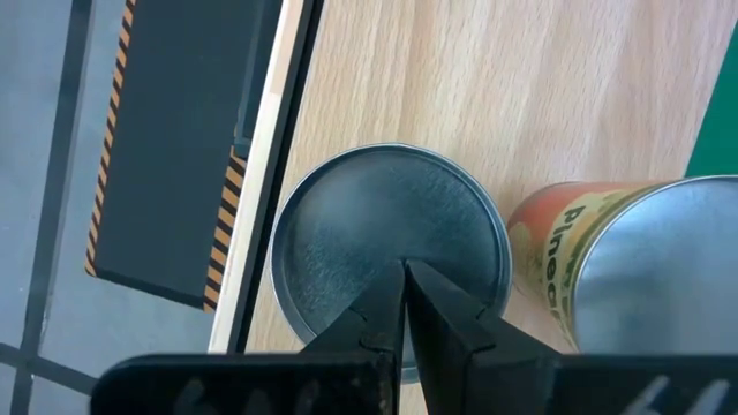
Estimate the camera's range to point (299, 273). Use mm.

124

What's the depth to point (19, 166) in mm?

1231

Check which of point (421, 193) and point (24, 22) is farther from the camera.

point (24, 22)

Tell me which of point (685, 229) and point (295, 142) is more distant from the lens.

point (295, 142)

